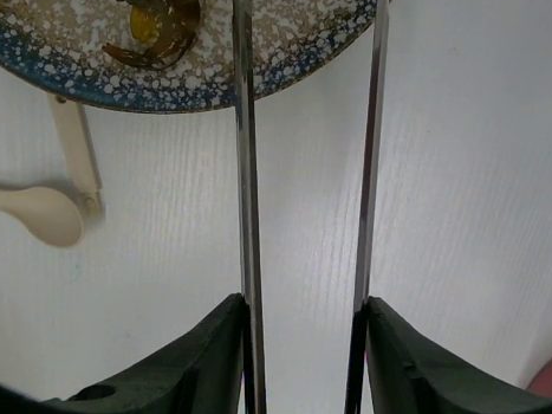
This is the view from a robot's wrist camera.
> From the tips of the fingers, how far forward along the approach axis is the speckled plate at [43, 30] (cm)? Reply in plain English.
Projected onto the approach axis, the distance from the fingertips to the speckled plate at [43, 30] comes to 14.2 centimetres.
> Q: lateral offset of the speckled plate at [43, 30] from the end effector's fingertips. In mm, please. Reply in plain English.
With respect to the gripper tips, the lateral displacement of the speckled plate at [43, 30] is 130 millimetres to the left.
